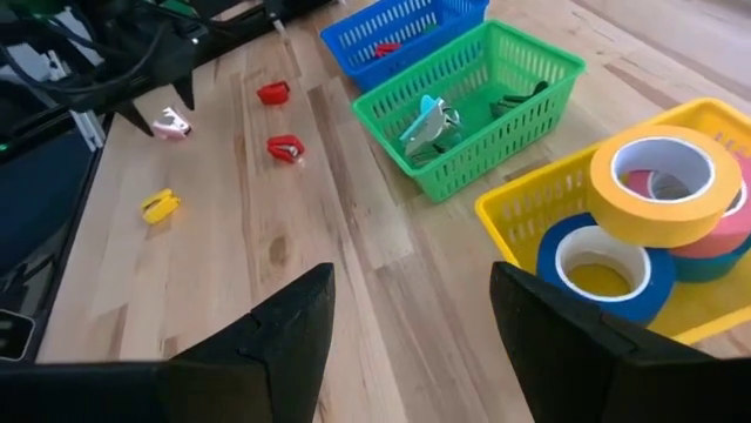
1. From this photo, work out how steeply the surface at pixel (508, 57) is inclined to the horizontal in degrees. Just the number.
81
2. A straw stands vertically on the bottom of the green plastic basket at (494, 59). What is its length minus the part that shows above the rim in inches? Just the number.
2.1
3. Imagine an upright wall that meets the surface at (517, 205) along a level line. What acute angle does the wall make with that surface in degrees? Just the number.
8
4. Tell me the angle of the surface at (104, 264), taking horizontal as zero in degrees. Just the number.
0
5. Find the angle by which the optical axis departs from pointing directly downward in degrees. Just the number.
41
